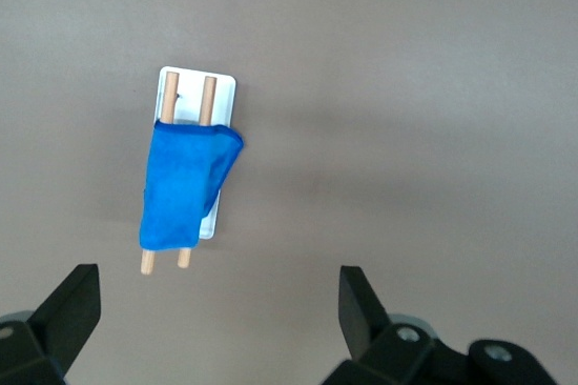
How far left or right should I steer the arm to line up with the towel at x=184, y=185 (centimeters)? left by 6.1 cm
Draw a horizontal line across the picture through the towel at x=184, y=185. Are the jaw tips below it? yes
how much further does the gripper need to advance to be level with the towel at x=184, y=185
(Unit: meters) 0.312 m
